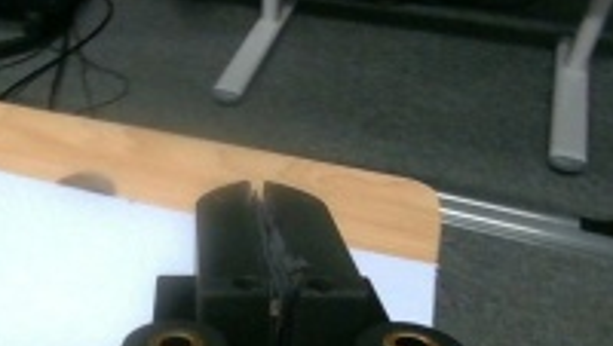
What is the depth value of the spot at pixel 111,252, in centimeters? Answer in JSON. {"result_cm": 40.6}
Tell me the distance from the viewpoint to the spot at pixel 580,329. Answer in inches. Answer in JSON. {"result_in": 46.7}
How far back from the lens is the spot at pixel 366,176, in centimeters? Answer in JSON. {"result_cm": 51.0}
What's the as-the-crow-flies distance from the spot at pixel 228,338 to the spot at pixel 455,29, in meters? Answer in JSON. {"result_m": 1.904}
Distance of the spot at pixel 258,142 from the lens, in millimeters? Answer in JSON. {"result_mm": 1483}
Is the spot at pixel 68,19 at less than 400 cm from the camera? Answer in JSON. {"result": true}
